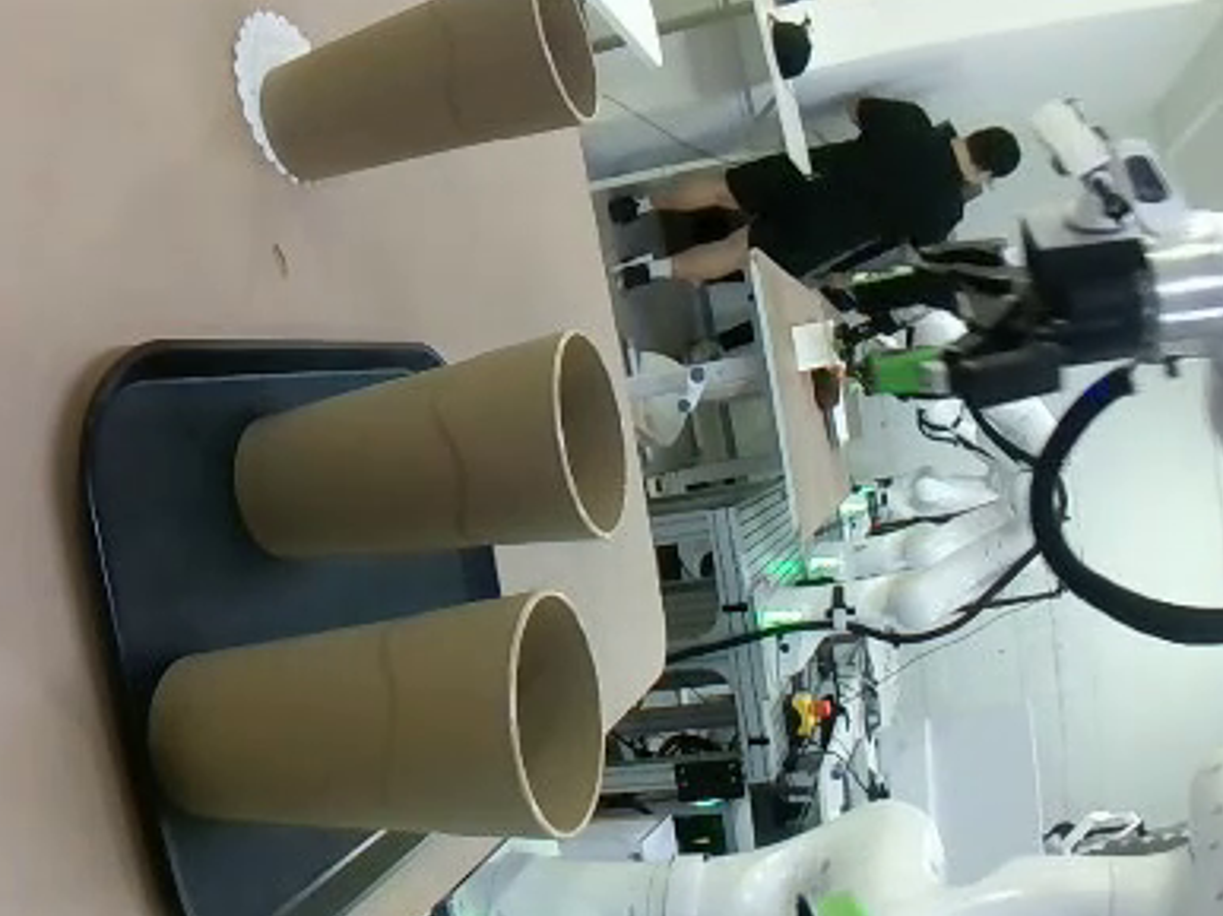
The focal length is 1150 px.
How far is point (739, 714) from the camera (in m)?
3.24
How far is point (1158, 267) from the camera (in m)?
0.54
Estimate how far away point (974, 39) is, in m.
3.13
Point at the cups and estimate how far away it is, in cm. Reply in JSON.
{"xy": [435, 442], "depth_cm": 44.5}
